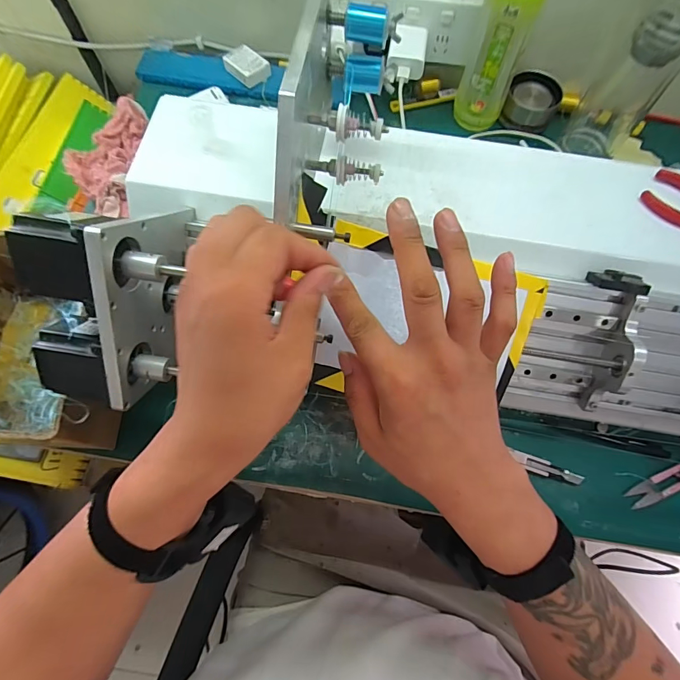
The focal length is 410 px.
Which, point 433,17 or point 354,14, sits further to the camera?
point 433,17

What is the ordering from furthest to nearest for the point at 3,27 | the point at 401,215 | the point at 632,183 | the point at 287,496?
the point at 3,27 > the point at 287,496 > the point at 632,183 > the point at 401,215

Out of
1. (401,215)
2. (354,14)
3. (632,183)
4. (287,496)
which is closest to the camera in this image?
(401,215)

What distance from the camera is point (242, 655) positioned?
0.346 m

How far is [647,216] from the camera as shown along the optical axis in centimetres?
37.8

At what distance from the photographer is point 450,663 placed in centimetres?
32.2

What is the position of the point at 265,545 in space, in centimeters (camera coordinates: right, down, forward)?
(-9.5, 26.2, 50.5)

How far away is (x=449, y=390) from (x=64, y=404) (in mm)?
318

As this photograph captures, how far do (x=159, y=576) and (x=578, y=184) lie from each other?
0.484m

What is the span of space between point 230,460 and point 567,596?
0.829ft

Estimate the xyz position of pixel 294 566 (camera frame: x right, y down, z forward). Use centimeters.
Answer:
(-5.6, 27.7, 48.1)

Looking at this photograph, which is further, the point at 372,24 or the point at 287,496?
the point at 287,496

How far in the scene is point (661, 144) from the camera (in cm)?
62.0

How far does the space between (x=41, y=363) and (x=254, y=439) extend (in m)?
0.204

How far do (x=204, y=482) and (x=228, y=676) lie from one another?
0.669ft

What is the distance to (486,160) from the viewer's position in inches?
15.81

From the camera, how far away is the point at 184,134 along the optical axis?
40.5cm

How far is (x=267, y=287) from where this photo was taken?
22.3 centimetres

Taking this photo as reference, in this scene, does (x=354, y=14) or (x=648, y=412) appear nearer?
(x=354, y=14)

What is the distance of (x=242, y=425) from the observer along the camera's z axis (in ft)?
0.739

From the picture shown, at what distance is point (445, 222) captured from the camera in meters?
0.259

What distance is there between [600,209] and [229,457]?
39.6cm

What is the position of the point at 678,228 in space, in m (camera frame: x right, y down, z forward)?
(0.311, -0.101, 0.371)
